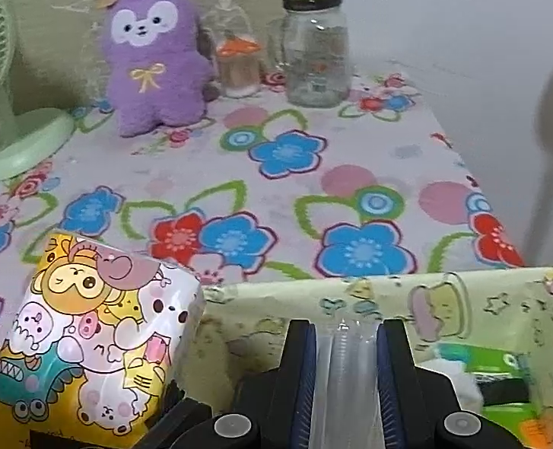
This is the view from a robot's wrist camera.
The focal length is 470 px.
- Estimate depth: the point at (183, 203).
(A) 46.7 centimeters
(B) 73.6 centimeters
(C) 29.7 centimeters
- (A) 46.7 centimeters
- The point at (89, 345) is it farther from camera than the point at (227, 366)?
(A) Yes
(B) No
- (B) No
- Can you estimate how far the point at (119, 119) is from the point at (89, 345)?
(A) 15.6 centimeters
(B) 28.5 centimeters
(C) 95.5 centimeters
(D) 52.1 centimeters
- (D) 52.1 centimeters
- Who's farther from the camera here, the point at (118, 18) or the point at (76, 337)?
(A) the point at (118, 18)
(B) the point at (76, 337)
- (A) the point at (118, 18)
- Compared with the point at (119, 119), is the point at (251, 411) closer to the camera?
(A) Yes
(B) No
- (A) Yes
